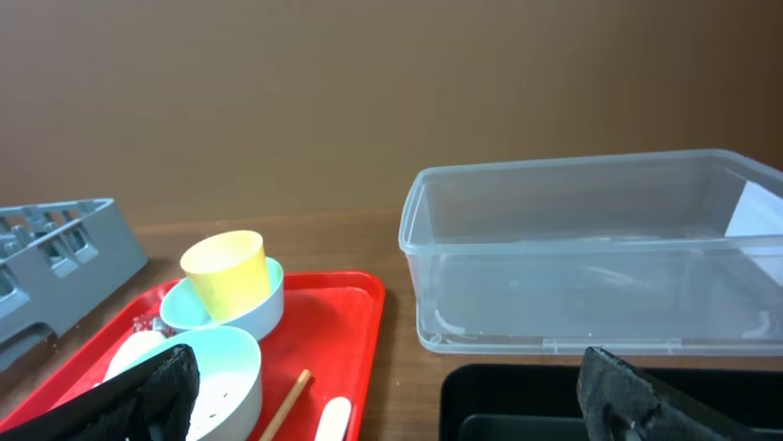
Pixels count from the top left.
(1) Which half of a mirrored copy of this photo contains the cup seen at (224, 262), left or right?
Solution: Right.
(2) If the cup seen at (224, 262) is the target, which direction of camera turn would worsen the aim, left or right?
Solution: Right.
